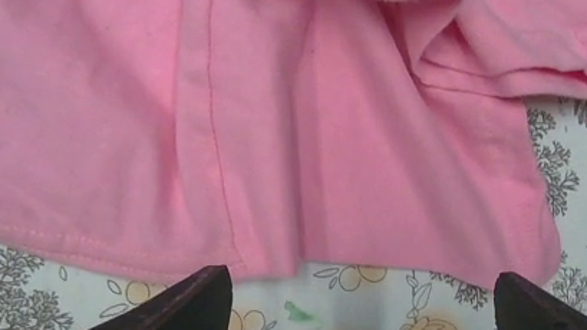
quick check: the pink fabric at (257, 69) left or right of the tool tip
left

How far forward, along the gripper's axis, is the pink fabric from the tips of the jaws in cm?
8.2cm

